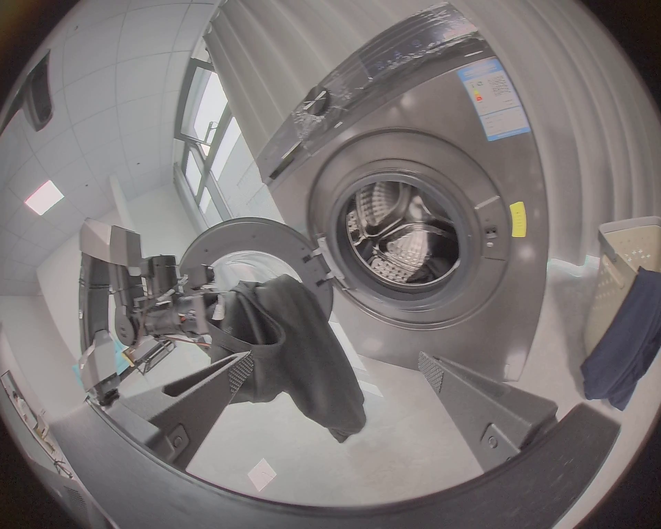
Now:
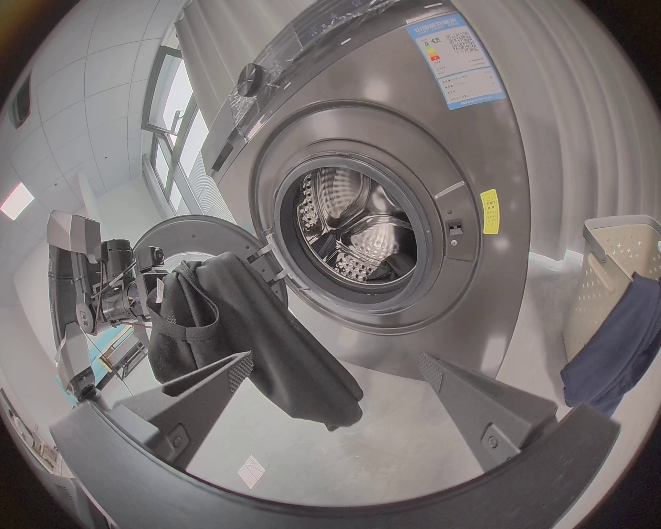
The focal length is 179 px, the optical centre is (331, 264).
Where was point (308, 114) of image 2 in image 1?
[370, 137]
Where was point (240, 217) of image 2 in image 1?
[293, 222]
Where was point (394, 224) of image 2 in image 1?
[428, 232]
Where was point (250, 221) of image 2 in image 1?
[305, 226]
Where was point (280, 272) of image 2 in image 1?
[329, 273]
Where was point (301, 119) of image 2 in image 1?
[364, 140]
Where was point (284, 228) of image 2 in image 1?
[338, 233]
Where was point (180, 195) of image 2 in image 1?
[212, 200]
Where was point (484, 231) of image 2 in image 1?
[513, 235]
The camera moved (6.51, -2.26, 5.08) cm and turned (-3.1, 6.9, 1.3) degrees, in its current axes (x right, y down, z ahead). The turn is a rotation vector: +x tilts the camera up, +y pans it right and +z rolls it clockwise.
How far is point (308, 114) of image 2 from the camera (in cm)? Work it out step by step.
Match in image 1: (370, 137)
Lens distortion: too large to triangulate
Estimated depth ≈ 20.6 cm
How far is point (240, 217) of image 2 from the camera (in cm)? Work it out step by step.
Match in image 1: (293, 222)
Lens distortion: too large to triangulate
Estimated depth ≈ 43.4 cm
